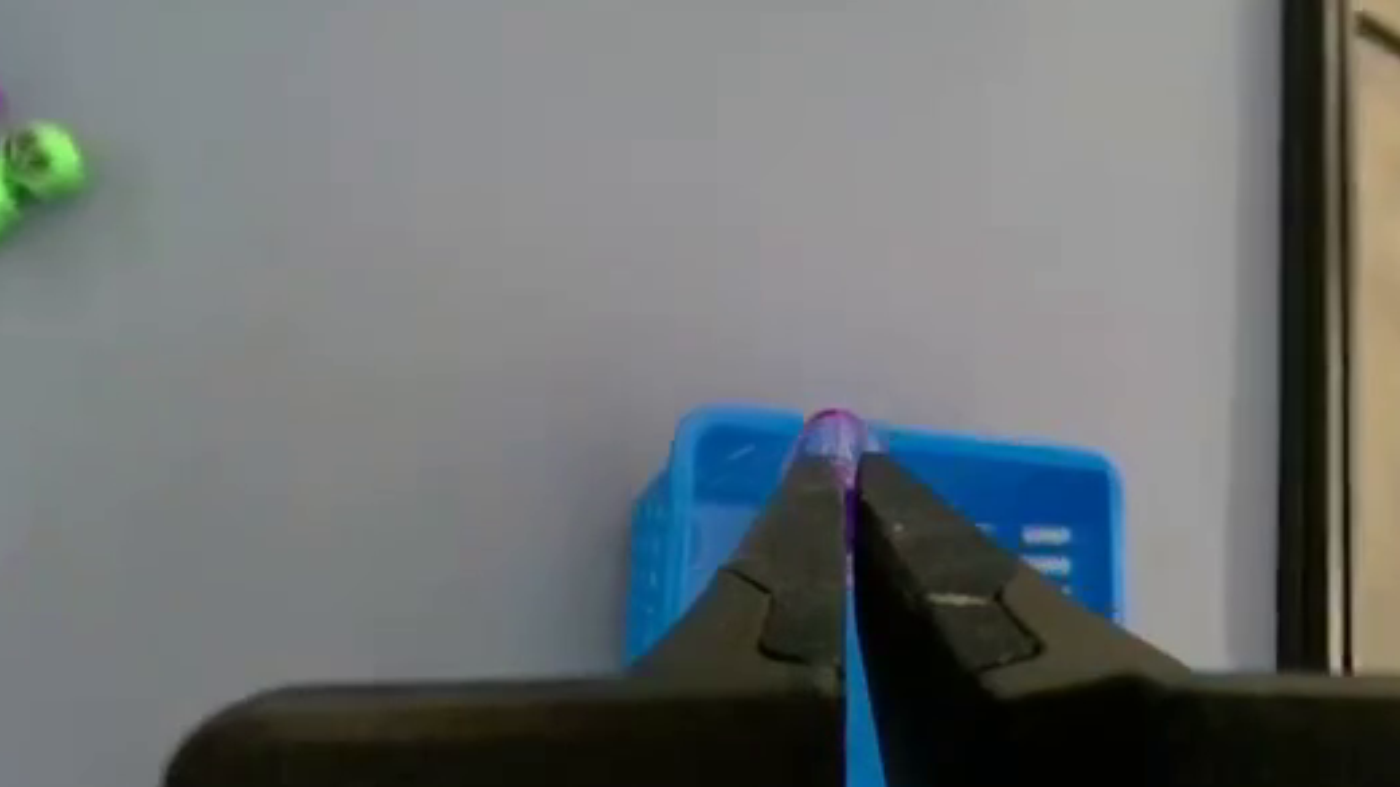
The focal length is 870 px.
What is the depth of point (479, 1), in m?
0.22
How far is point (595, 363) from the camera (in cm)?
22.2
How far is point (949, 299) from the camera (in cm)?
27.7
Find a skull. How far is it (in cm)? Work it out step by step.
Pixel: (41, 151)
Opposite edges: (33, 123), (51, 196)
Size in the image = √((51 − 33)² + (196 − 123)²) = 75 px
Actual size ≈ 1.4 cm
Distance from the camera = focal length × actual size / size in the image = 870 × 1.4 / 75 = 16.2 cm
